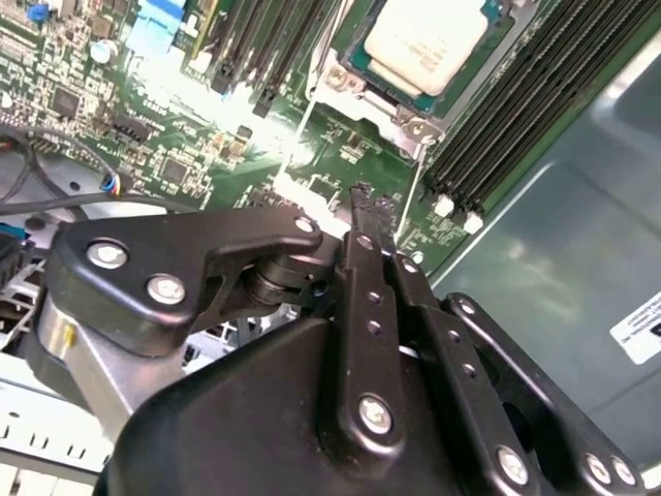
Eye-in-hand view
Point x=82, y=17 is how far from the camera?
A) 17.8 centimeters
B) 81.9 centimeters
C) 38.2 centimeters

A) 17.8 centimeters

Report the depth value at point x=262, y=123.
A) 67.3 centimeters
B) 37.2 centimeters
C) 20.5 centimeters
D) 122.0 centimeters

C) 20.5 centimeters

Can you estimate how far point x=109, y=209 is from point x=233, y=229?
A) 35.7 centimeters
B) 18.6 centimeters
C) 68.7 centimeters

B) 18.6 centimeters

Kindly provide the distance between point x=382, y=447 and point x=397, y=258.
A) 12.6 centimeters
B) 7.9 centimeters

B) 7.9 centimeters

Distance from camera: which is greater, point x=382, y=447 or point x=233, y=229?
A) point x=382, y=447
B) point x=233, y=229

B) point x=233, y=229

If I'm looking through this camera, how far away is point x=109, y=209?
A) 11.4 centimeters
B) 24.6 centimeters

B) 24.6 centimeters

If I'm looking through this camera, how far away is point x=397, y=258?
A) 26.5 centimeters
B) 6.5 centimeters
C) 13.2 centimeters

C) 13.2 centimeters

